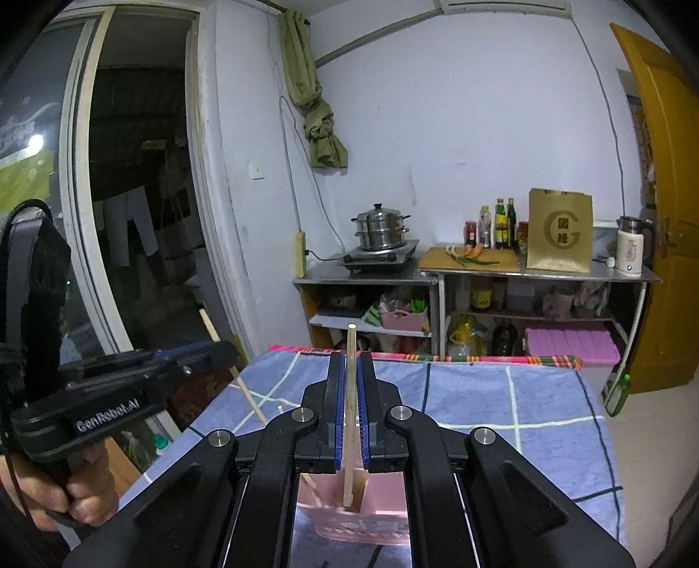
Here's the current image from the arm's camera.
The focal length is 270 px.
From the viewpoint of this photo, point (297,330) is 1.47 m away.
Comparing point (344,70) with the pink basket at pixel (371,520), the nearer to the camera is the pink basket at pixel (371,520).
Looking through the camera, point (563,308) is about 1.07 m away.
The range from the camera to point (503,311) is 1.26 m.
From where the picture was taken, point (199,85) is about 0.81 m away.
Along the camera's viewing axis, point (180,191) is 2.34 m out.
The camera sees point (323,202) at a depth of 1.58 m.
The estimated distance from the pink basket at pixel (371,520) to point (297,330) is 1.31 m.
